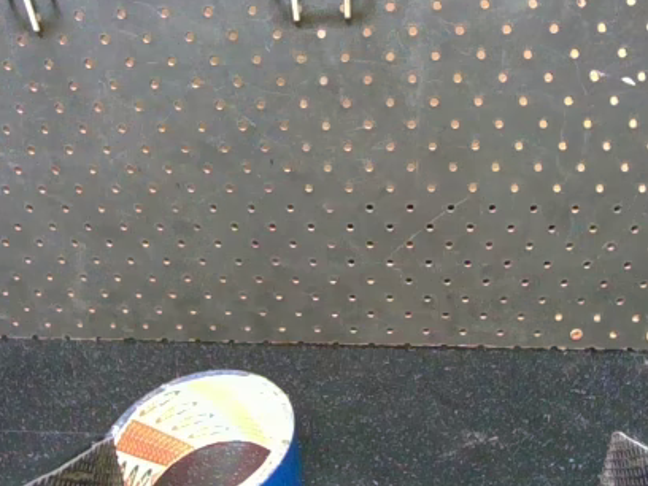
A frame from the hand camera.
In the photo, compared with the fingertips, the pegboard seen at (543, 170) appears higher.
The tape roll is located 22cm from the end effector's fingertips.
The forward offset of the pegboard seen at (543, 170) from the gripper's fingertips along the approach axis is 23cm.
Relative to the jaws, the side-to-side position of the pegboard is 10cm to the right.
